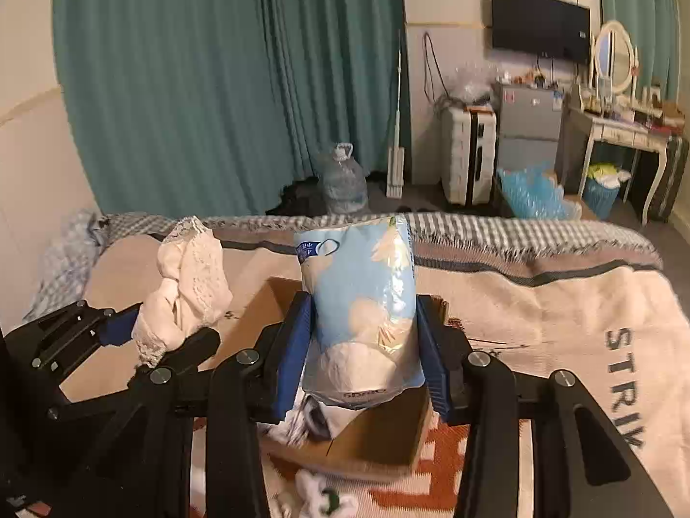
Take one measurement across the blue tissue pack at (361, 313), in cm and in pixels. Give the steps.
Real size ≈ 3.8 cm
Edges: (314, 317), (415, 309)
Apparent size = √((415 − 314)² + (317 − 309)²) = 101 px
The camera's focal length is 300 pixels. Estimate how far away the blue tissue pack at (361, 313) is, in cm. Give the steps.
Depth = focal length × real size / apparent size = 300 × 3.8 / 101 = 11.3 cm
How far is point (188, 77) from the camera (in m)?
1.079
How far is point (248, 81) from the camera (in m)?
1.565
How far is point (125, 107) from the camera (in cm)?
79.3
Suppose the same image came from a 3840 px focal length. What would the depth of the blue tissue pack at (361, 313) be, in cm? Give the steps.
Depth = focal length × real size / apparent size = 3840 × 3.8 / 101 = 144.5 cm
